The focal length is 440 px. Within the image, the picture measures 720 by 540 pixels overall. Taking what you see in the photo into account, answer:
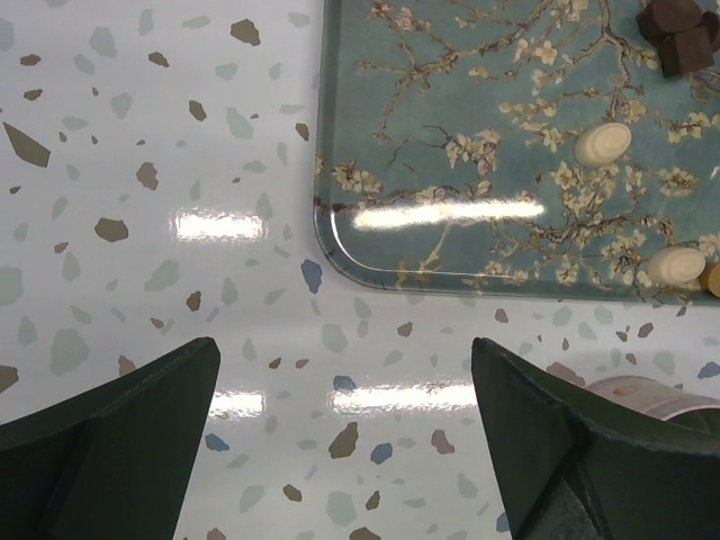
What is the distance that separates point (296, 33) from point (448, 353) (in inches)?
9.01

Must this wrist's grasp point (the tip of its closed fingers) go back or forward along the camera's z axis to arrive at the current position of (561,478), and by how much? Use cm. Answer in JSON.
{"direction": "back", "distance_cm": 6.5}

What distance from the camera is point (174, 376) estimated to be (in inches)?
4.44

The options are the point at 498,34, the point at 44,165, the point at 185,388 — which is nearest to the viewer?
the point at 185,388

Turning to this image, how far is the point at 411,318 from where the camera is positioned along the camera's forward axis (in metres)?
0.29

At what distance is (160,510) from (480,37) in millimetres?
307

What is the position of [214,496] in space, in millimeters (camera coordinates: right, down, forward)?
(-95, 138, 270)

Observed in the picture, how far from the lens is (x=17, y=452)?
6.1 centimetres

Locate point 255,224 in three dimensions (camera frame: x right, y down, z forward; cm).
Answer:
(-6.9, -3.1, 27.3)

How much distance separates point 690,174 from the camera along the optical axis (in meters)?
0.31

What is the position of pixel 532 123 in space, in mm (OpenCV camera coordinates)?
(111, -101, 292)

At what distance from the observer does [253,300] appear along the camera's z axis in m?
0.27

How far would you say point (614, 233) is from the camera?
301mm

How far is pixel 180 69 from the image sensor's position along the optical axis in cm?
26.7

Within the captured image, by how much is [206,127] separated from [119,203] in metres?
0.07

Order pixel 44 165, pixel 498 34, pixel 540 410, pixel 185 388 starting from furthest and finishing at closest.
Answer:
1. pixel 498 34
2. pixel 44 165
3. pixel 185 388
4. pixel 540 410

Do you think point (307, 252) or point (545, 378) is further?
point (307, 252)

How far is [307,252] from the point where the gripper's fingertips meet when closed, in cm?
13.8

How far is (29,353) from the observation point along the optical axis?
255 mm

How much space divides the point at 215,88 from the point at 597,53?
0.842 feet

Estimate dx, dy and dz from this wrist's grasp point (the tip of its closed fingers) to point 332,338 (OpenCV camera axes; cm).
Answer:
(-1.4, 1.7, 13.2)

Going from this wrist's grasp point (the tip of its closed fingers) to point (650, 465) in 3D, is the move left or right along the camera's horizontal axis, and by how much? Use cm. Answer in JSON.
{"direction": "right", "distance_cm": 4.6}

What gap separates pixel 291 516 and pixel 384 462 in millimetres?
67

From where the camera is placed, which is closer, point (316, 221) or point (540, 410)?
point (540, 410)

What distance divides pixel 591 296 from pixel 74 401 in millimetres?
280

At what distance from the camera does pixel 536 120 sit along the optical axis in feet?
0.96

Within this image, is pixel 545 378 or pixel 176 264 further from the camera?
pixel 176 264
